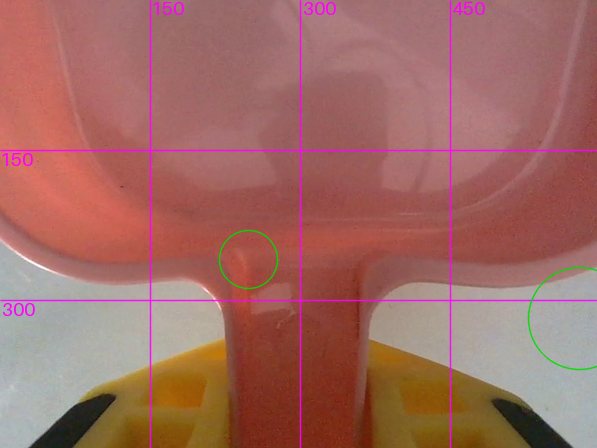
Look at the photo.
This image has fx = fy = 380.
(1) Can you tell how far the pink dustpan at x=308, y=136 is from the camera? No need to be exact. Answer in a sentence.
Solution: From where the picture was taken, the pink dustpan at x=308, y=136 is about 10 cm away.
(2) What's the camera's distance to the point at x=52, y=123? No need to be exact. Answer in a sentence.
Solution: The camera sees the point at x=52, y=123 at a depth of 9 cm.
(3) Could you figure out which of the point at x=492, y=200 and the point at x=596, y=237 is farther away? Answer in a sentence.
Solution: Of the point at x=492, y=200 and the point at x=596, y=237, the more distant from the viewpoint is the point at x=492, y=200.
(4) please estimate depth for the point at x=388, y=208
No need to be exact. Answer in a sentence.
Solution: The camera depth at the point at x=388, y=208 is 10 cm.
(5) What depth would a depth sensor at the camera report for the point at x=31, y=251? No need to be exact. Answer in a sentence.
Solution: Along the camera's viewing axis, the point at x=31, y=251 is 7 cm out.
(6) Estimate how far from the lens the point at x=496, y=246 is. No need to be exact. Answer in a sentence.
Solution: Looking through the camera, the point at x=496, y=246 is about 8 cm away.
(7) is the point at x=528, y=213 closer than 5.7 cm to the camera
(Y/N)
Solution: N
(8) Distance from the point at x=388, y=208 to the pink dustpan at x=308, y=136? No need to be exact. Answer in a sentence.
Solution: The straight-line distance between the pink dustpan at x=308, y=136 and the point at x=388, y=208 is 3 cm.
